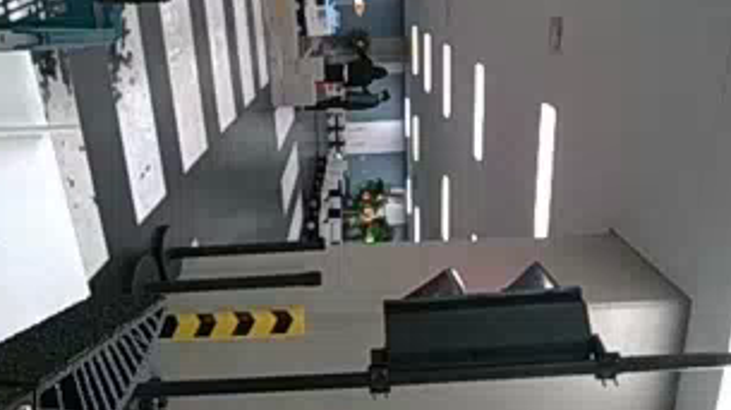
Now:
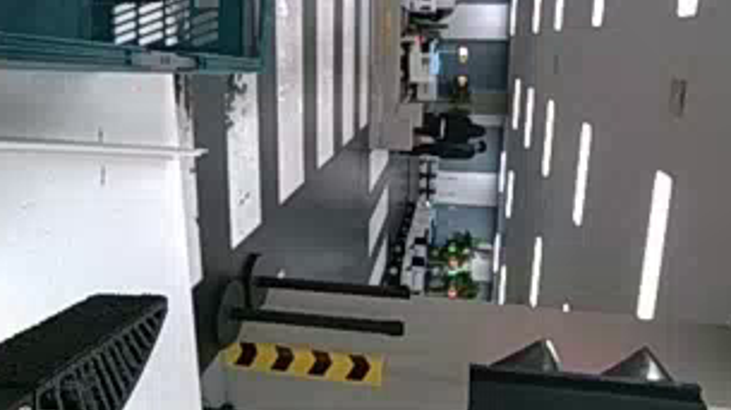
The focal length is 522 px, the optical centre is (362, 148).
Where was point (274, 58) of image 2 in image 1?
[159, 22]
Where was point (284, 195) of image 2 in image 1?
[187, 163]
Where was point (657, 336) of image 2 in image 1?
[546, 251]
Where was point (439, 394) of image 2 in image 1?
[359, 332]
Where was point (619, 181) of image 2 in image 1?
[511, 115]
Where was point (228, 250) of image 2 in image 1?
[134, 226]
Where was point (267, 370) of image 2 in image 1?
[190, 338]
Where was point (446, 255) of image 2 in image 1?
[361, 203]
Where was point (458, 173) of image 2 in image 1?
[366, 123]
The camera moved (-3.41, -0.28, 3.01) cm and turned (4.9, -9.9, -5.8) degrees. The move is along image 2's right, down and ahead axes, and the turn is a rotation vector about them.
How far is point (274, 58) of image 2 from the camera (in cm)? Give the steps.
Same point in image 1: (159, 22)
Lens distortion: small
Without the rotation = (159, 22) rotated by (-4.9, 9.9, 5.8) degrees = (270, 59)
Shift in x = 270 - 274 = -4 px, too small to triangulate
Estimated depth ≈ 309.8 cm
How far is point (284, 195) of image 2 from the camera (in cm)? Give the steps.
Same point in image 1: (187, 163)
Lens distortion: small
Without the rotation = (187, 163) rotated by (-4.9, 9.9, 5.8) degrees = (279, 194)
Shift in x = 279 - 284 = -5 px, too small to triangulate
Estimated depth ≈ 342.6 cm
